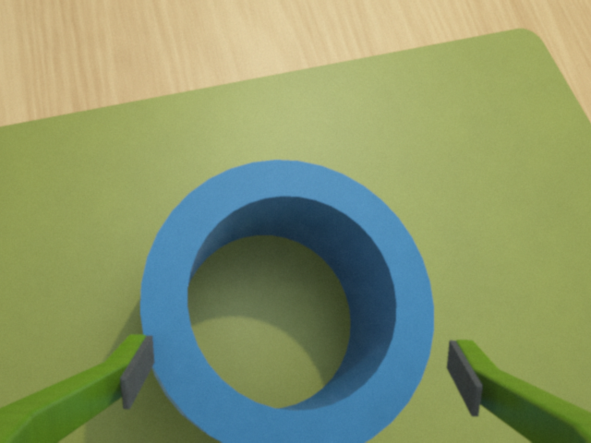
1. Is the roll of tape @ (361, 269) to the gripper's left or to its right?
right
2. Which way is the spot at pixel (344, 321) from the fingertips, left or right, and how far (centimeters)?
2.1 centimeters to the right
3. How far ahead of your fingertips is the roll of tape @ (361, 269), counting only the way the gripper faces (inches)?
2.4 inches
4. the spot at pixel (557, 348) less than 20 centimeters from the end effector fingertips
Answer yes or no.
yes
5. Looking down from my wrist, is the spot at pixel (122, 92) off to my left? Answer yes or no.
yes
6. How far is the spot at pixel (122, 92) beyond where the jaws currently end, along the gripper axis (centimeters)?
10.9 centimeters
